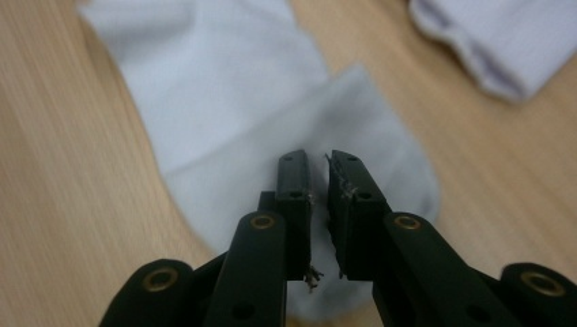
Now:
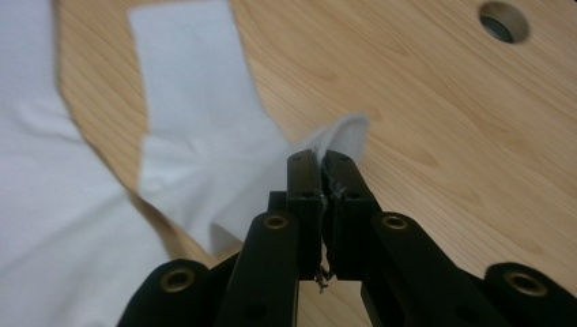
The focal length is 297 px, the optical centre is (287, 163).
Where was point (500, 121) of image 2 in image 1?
out of view
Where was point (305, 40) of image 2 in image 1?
out of view
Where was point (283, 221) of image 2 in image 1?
on the gripper
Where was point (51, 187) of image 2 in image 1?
[260, 78]
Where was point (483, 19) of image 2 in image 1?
out of view
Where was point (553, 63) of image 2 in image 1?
out of view
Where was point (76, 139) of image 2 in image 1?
[293, 27]
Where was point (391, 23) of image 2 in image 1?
out of view
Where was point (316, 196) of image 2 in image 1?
on the gripper
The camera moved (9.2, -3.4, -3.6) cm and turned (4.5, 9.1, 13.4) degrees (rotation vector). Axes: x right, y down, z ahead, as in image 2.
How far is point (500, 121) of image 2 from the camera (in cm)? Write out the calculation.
In image 1: out of view, so can't triangulate
Depth by eye ≈ 22.2 cm
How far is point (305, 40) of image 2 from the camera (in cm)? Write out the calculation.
In image 1: out of view, so can't triangulate
Depth by eye ≈ 22.4 cm
